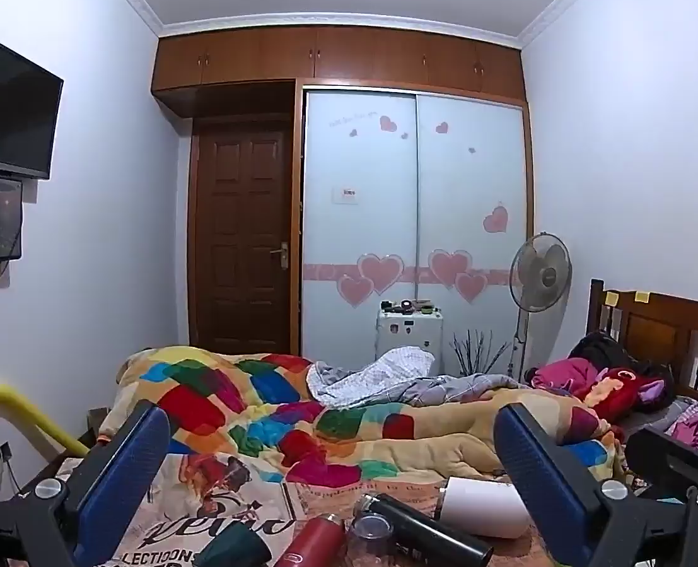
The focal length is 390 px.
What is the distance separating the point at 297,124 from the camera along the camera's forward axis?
2.168 metres

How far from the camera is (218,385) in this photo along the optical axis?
98.8cm

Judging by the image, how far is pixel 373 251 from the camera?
2301mm

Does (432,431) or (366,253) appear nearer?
(432,431)

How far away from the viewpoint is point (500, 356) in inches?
89.66

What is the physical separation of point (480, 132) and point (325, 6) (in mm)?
1265

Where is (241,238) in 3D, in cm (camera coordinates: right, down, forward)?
(-80.6, -34.0, 282.4)

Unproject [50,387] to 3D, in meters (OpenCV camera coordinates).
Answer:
(-1.228, 0.421, 1.205)

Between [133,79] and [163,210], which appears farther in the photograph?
[163,210]

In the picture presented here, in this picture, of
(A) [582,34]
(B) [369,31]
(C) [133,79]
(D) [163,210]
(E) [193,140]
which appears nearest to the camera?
(A) [582,34]

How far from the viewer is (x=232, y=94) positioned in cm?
230.1

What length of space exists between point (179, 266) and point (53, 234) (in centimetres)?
154.1

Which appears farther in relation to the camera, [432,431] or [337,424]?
[337,424]

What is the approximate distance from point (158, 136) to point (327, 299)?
1618 mm

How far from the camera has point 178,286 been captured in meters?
2.826

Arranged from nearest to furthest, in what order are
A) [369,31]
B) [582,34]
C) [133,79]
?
[582,34]
[133,79]
[369,31]

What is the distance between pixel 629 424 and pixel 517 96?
84.38 inches

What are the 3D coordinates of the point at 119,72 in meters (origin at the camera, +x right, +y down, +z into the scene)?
(-1.253, -1.192, 1.640)

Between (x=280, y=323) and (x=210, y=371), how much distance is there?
73.32 inches

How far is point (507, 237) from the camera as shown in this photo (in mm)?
2310

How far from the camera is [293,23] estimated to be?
2.068 m

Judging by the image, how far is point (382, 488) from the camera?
66.9 cm

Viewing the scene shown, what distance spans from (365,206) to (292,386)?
4.505 feet
